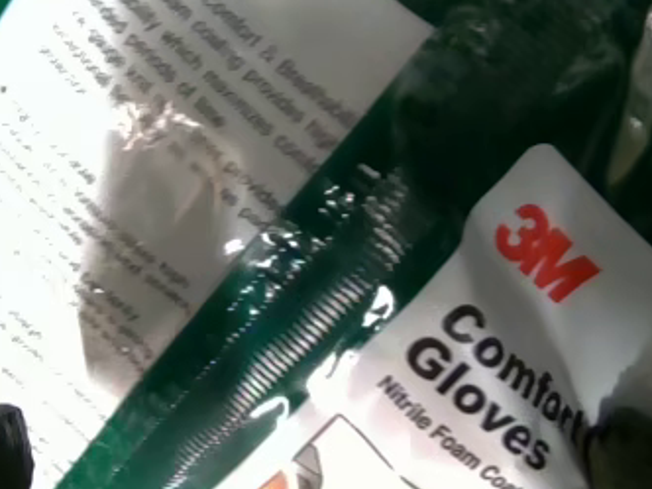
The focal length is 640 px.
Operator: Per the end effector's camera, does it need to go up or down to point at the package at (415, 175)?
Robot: up
